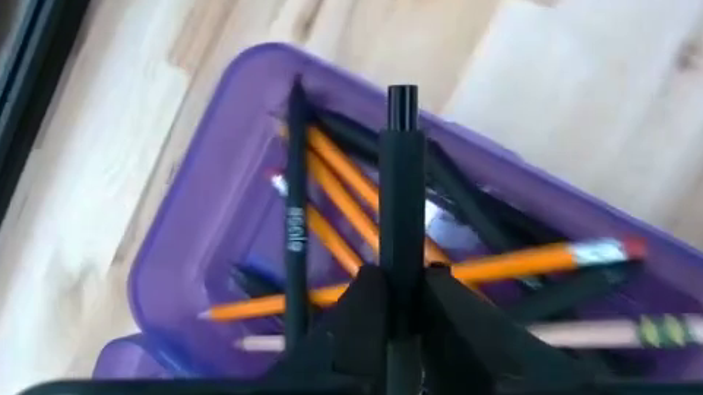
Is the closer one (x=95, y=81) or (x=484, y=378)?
(x=484, y=378)

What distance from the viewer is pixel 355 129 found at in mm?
205

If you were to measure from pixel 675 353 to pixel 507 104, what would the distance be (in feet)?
0.36

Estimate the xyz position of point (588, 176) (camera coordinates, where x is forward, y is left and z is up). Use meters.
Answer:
(0.177, -0.090, 0.008)

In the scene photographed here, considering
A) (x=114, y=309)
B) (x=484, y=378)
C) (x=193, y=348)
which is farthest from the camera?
(x=114, y=309)

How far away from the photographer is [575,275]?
0.496 ft

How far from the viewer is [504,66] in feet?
0.63

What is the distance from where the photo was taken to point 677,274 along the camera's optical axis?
13.6cm

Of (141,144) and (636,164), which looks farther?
(141,144)

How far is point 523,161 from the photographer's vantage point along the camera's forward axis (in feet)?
0.60

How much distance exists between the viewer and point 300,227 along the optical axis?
194mm

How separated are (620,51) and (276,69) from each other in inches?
5.28

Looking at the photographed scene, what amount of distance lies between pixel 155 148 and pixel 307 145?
3.98 inches

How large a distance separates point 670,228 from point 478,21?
0.11m

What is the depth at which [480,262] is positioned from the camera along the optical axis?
0.16 m

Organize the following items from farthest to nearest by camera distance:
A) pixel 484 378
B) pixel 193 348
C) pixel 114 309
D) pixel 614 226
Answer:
pixel 114 309 > pixel 193 348 > pixel 614 226 > pixel 484 378

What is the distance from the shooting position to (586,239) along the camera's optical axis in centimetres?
16.0

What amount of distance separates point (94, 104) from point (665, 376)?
30.9 cm

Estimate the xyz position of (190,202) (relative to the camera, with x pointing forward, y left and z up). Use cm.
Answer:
(21.5, 7.2, -0.2)

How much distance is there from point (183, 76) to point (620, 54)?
207mm

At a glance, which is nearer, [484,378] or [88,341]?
[484,378]

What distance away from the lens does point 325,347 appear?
0.07 metres

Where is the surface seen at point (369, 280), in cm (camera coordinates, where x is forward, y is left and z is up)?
(9.6, -0.4, -1.7)
